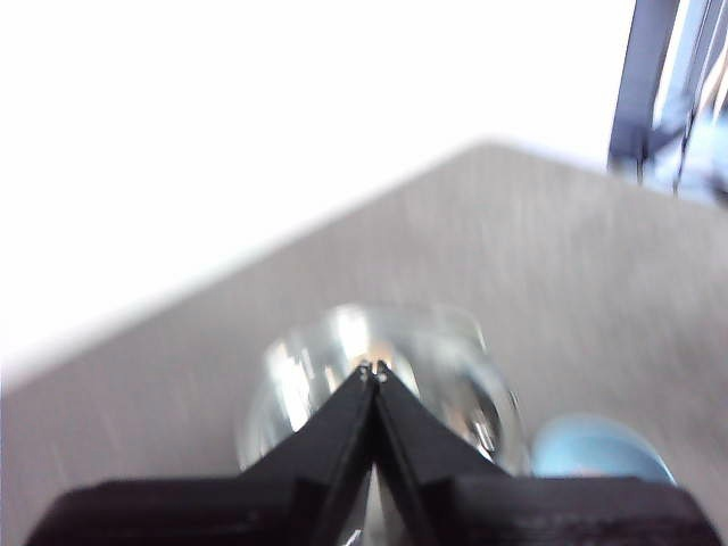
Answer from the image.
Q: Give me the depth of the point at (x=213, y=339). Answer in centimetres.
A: Looks like 75.8 centimetres.
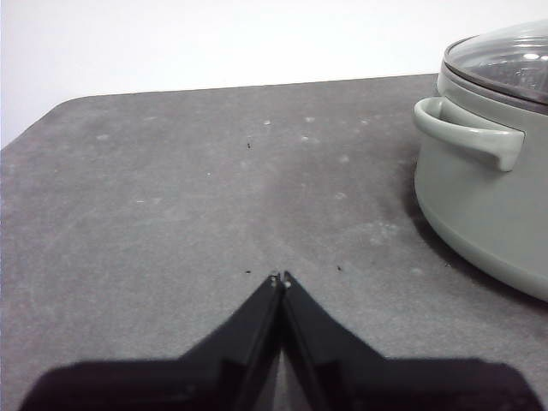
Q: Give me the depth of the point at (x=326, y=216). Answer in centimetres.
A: Looks like 36.5 centimetres.
